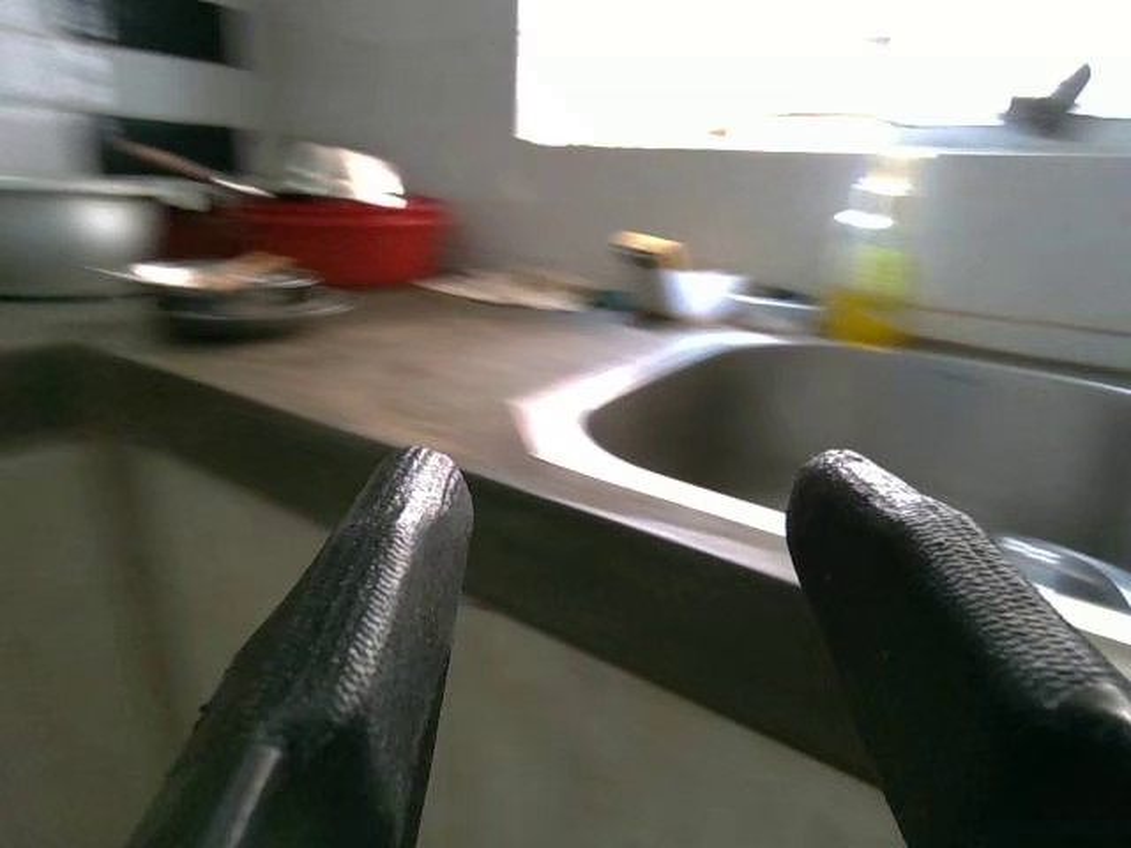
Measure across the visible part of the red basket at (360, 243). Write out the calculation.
Actual span: about 24.6 cm
Edge pixels: (247, 246), (441, 241)
Span in pixels = sqrt((441 - 247)^2 + (246 - 241)^2) = 194 px
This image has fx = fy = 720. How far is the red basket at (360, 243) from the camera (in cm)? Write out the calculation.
Distance from the camera = focal length * actual span / span in pixels = 720 * 24.6 / 194 = 91.3 cm
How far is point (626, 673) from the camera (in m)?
0.365
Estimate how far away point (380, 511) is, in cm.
8.0
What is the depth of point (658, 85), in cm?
99.2
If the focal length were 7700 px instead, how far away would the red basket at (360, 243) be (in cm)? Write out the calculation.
Distance from the camera = focal length * actual span / span in pixels = 7700 * 24.6 / 194 = 976.4 cm
